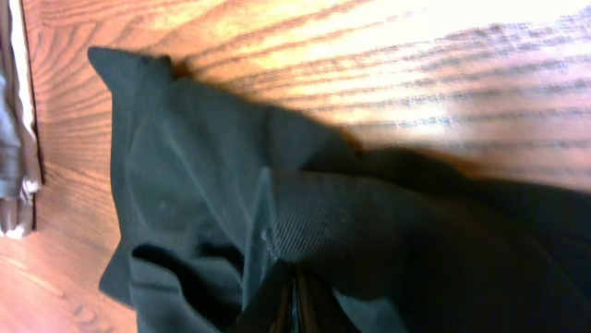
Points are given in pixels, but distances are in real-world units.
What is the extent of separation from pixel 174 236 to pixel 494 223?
5.79 inches

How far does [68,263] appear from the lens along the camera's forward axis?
330 millimetres

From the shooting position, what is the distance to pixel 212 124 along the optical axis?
13.7cm

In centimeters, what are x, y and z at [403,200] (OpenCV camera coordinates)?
(3.8, 1.2, 10.2)

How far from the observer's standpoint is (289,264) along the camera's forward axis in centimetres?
8.7

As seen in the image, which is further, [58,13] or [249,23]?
[58,13]

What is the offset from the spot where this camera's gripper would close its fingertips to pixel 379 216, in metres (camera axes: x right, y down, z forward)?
(0.028, -0.018, 0.001)

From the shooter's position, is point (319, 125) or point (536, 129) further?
point (319, 125)

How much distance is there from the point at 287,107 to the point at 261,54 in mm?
32

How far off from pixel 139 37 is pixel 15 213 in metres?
0.278

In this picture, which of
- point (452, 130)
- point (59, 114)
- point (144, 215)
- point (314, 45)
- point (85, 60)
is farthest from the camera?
point (59, 114)

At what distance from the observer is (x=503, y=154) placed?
4.40 inches

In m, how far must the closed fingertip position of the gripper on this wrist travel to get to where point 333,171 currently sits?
0.049

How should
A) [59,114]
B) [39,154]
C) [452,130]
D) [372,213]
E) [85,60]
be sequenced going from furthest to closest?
[39,154] → [59,114] → [85,60] → [452,130] → [372,213]

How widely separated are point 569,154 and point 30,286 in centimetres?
57.6

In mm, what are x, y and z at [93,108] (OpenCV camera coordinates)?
(-165, -47, 246)

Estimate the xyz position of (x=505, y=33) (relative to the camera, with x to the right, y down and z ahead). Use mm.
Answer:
(75, -47, 105)

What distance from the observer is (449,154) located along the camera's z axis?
0.121 meters

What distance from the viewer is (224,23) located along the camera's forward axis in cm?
16.4

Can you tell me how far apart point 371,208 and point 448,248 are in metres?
0.030

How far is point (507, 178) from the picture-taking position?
0.113 meters

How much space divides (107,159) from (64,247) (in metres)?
0.157

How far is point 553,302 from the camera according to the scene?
0.094 m

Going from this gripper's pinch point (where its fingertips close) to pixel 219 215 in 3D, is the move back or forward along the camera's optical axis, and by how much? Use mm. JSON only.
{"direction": "forward", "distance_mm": 38}

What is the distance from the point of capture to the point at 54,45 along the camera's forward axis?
0.259 m

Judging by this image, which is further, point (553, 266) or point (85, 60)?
point (85, 60)

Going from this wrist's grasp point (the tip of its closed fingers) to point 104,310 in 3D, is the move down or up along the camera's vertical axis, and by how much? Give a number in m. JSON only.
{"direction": "down", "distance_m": 0.115}
